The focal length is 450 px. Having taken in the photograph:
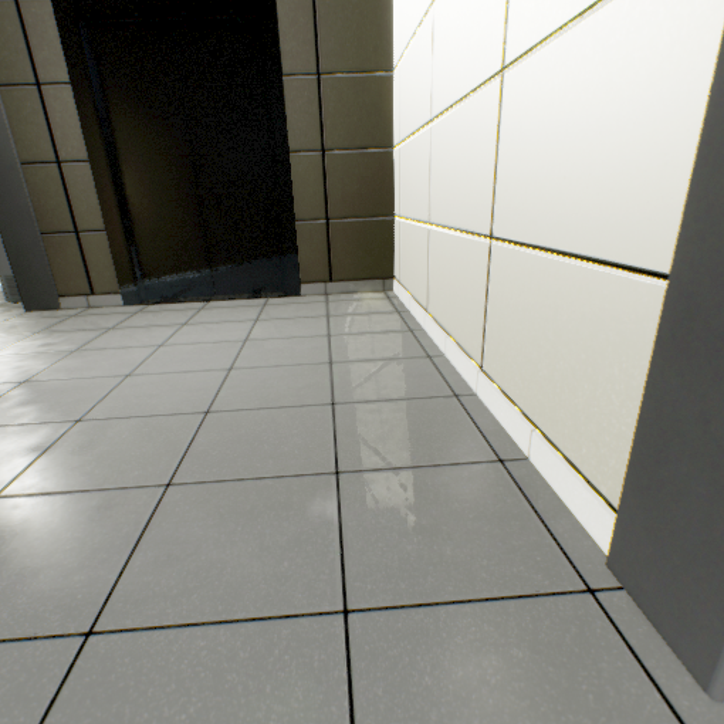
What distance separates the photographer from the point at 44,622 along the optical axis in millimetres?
870

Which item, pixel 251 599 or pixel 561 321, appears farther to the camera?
pixel 561 321

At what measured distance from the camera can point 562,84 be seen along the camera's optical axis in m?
1.14

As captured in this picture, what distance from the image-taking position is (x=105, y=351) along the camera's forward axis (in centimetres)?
263

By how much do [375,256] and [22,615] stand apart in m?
3.44

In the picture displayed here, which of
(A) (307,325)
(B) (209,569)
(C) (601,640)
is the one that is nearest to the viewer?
(C) (601,640)

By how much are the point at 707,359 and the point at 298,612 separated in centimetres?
84

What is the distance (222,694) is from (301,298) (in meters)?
3.31

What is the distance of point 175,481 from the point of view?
1329 mm

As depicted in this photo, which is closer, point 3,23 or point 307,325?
point 307,325

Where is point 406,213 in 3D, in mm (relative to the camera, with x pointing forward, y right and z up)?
(3266, 311, 1032)

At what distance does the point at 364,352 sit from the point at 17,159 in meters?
3.14

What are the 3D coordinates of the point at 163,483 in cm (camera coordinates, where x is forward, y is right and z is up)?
(132, -59, -36)

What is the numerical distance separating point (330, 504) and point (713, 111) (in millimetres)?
1081

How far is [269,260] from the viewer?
396 cm

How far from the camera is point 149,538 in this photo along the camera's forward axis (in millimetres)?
1096

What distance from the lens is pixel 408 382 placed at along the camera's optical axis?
2.01 m

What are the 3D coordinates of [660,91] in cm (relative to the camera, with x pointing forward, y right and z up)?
(82, 51, 46)

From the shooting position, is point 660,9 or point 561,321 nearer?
point 660,9

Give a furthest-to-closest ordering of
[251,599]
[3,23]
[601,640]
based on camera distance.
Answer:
[3,23], [251,599], [601,640]

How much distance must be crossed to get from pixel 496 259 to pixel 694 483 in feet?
3.44

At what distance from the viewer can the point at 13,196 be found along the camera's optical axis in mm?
3505

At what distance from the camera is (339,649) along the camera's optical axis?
0.80m
